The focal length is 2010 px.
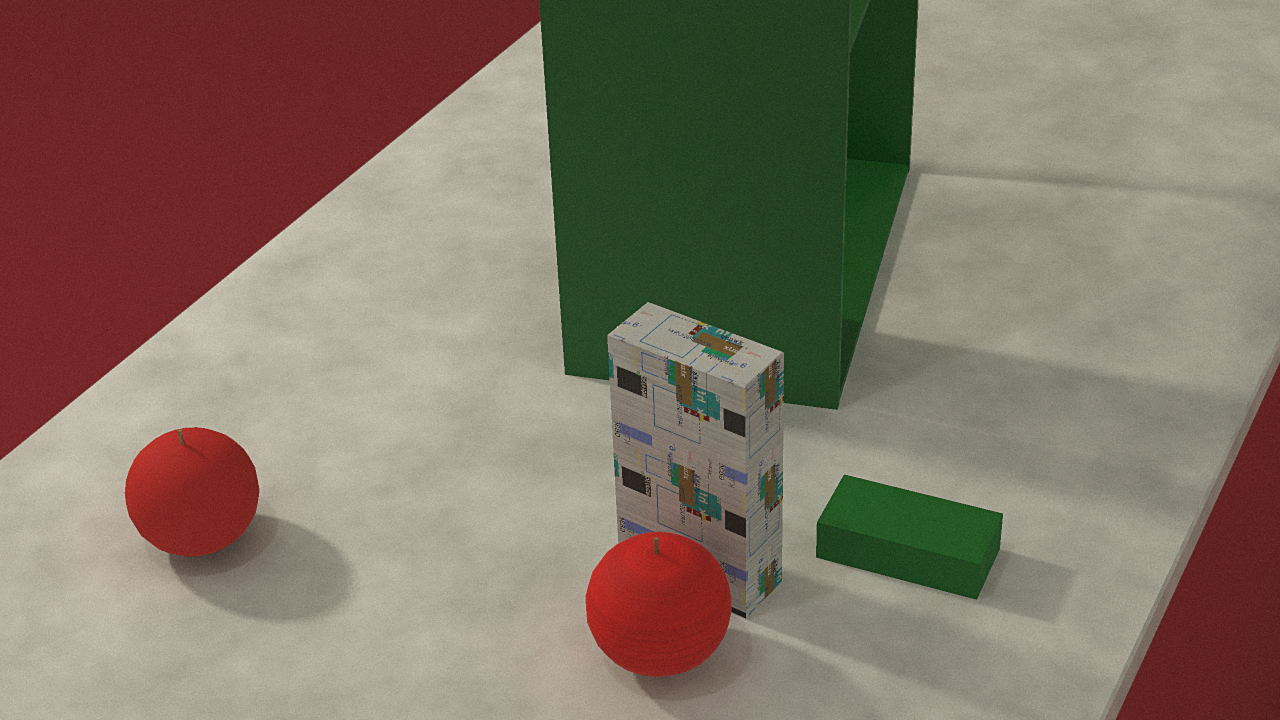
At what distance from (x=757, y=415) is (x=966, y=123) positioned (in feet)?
1.956

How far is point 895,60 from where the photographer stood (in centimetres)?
146.6

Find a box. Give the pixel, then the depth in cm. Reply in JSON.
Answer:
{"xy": [700, 443], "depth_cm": 107.4}

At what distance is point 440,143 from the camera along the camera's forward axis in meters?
1.578

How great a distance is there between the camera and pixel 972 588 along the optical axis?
3.707 ft

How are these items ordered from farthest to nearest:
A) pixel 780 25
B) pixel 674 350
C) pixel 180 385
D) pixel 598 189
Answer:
pixel 180 385 → pixel 598 189 → pixel 780 25 → pixel 674 350

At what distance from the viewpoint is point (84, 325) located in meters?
2.594

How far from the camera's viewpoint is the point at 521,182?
1.525 m

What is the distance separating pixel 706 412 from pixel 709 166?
0.201m

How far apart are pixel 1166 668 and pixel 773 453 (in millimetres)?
1080

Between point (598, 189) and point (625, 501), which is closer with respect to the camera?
point (625, 501)

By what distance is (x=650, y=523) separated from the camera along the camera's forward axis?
44.64 inches

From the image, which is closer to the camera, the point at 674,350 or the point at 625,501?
the point at 674,350

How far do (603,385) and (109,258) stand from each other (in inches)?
62.30

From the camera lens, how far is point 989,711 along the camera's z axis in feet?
3.488

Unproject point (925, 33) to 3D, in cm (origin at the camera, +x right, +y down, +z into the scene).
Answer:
(24.2, -27.7, 170.3)

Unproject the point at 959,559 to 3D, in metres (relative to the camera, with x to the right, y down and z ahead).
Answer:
(0.178, 0.111, 1.122)

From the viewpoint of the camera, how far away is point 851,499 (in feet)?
3.827
